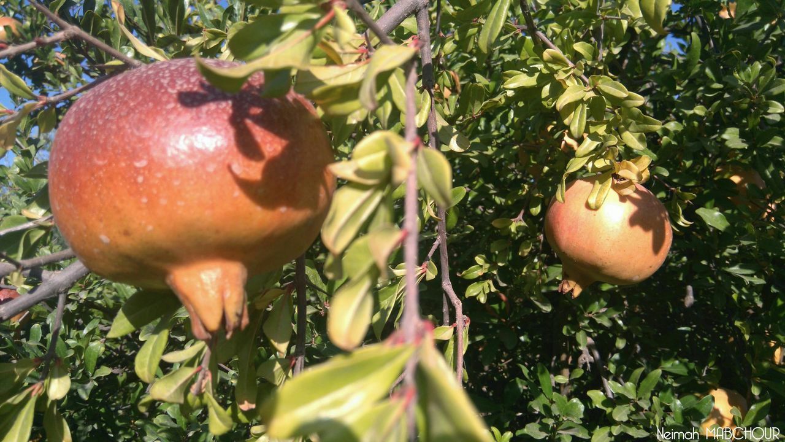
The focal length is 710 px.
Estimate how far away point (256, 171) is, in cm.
24.4
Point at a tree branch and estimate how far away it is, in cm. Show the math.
Location: (411, 244)
Edges: (411, 61), (411, 433)
Span in pixels = 433 - 61 = 372 px
True span ≈ 9.6 cm
Distance = focal length × true span / span in pixels = 710 × 9.6 / 372 = 18.3 cm
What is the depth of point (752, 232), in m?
0.504
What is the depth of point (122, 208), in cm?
23.7
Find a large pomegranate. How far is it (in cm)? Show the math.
Location: (188, 184)
Edges: (49, 162), (327, 205)
Span in pixels = √((327 - 49)² + (205 - 162)²) = 281 px
True span ≈ 9.8 cm
Distance = focal length × true span / span in pixels = 710 × 9.8 / 281 = 24.8 cm
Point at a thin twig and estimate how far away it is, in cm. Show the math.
Location: (442, 212)
Edges: (423, 8), (457, 379)
Span in pixels = √((457 - 423)² + (379 - 8)²) = 373 px
True span ≈ 19.9 cm
Distance = focal length × true span / span in pixels = 710 × 19.9 / 373 = 37.9 cm
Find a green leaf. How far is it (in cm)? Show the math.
Location: (333, 389)
Edges: (267, 424), (413, 350)
Span in pixels = √((413 - 267)² + (424 - 350)²) = 164 px
True span ≈ 4.0 cm
Distance = focal length × true span / span in pixels = 710 × 4.0 / 164 = 17.3 cm
